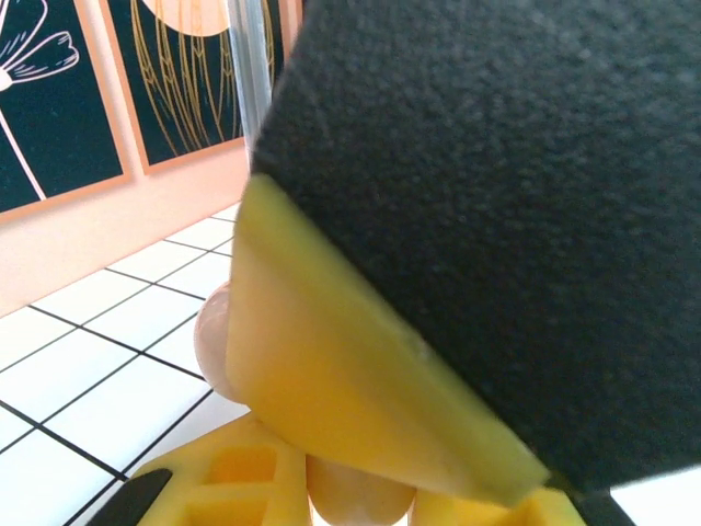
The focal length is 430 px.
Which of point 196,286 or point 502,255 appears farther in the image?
point 196,286

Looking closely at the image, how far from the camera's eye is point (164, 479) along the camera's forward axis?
59mm

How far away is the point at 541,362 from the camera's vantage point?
0.032m

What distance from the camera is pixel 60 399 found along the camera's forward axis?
369 mm

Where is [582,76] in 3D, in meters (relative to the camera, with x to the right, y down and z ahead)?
(0.015, -0.012, 0.028)

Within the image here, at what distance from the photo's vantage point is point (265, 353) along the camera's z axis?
1.88 inches

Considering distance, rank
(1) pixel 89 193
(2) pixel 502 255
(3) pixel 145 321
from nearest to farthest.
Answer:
(2) pixel 502 255, (3) pixel 145 321, (1) pixel 89 193

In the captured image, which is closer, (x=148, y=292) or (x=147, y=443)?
(x=147, y=443)

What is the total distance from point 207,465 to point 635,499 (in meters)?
0.316

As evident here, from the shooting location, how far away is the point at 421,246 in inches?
1.27

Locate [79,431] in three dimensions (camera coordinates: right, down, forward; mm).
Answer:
(-212, 131, 339)

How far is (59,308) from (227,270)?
0.194 metres

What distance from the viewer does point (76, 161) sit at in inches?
20.76

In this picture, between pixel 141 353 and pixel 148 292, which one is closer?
pixel 141 353

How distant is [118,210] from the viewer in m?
0.591

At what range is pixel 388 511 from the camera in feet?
0.229

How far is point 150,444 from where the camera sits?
12.81 inches

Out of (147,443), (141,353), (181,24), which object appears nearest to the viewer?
(147,443)

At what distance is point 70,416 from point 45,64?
0.388 meters

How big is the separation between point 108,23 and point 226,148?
0.253 metres

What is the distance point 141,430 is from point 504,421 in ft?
1.210

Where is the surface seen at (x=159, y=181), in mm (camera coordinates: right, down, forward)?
(-280, -125, 640)
